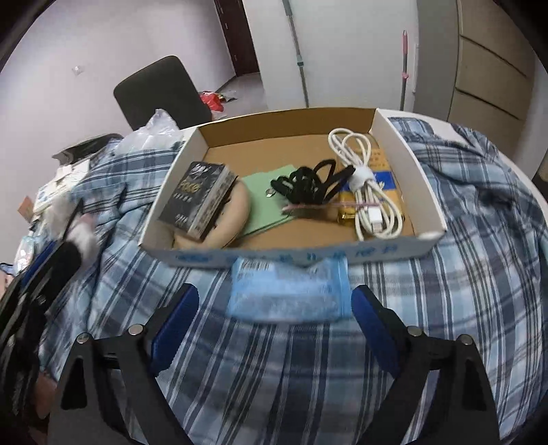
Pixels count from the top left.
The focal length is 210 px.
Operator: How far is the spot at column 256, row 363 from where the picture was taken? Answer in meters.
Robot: 0.123 meters.
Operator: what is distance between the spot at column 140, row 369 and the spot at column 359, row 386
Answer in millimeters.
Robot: Close to 131 millimeters.
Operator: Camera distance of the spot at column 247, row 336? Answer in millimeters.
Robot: Somewhere near 135 millimeters.
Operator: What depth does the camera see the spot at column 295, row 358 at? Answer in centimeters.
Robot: Close to 12.4 centimeters.
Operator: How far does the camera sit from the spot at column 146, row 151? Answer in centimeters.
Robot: 24.8 centimeters from the camera.
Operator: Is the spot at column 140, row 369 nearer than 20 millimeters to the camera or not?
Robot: No
